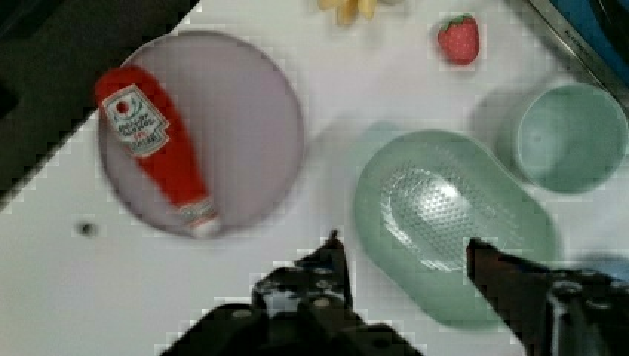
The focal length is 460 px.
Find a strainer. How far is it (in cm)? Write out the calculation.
Location: (453, 223)
Opposite edges: (394, 281), (504, 171)
Apparent size = sqrt((504 - 394)^2 + (281 - 171)^2) = 156 px
Physical size: about 18.7 cm
Distance from the camera = focal length * physical size / apparent size = 460 * 18.7 / 156 = 55.1 cm
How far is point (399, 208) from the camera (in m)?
0.571
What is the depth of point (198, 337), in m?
0.095
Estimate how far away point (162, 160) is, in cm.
51.0
